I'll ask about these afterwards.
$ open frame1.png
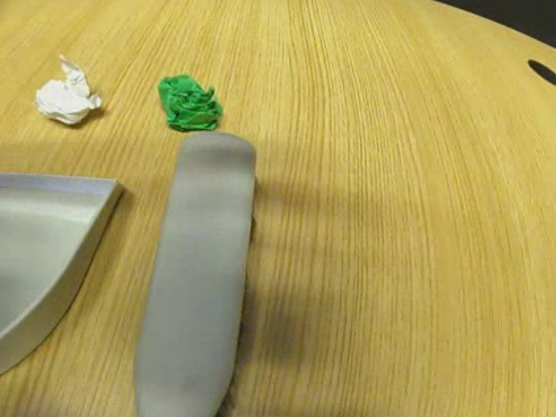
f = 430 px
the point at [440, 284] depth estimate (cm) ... 21
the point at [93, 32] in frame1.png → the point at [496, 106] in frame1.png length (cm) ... 35
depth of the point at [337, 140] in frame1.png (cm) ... 26
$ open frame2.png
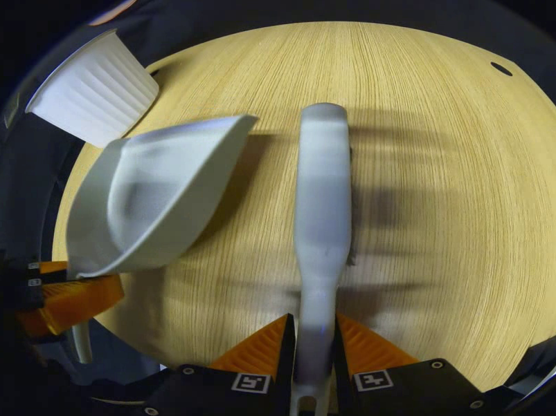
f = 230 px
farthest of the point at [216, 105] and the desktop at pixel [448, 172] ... point at [216, 105]
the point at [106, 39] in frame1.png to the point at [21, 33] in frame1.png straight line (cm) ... 9
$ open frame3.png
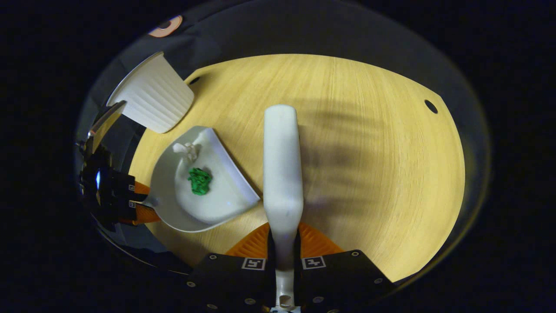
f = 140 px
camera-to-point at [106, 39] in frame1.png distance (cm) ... 30
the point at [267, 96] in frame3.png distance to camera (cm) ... 22
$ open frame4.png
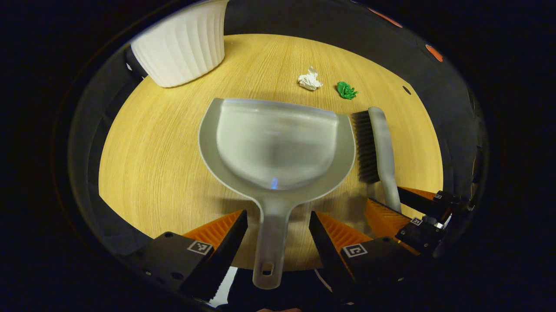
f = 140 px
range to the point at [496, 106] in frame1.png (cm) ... 32
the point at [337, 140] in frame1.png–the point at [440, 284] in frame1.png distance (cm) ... 11
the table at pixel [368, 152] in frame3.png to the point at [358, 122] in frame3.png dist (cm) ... 5
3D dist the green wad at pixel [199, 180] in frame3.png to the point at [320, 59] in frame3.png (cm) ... 37
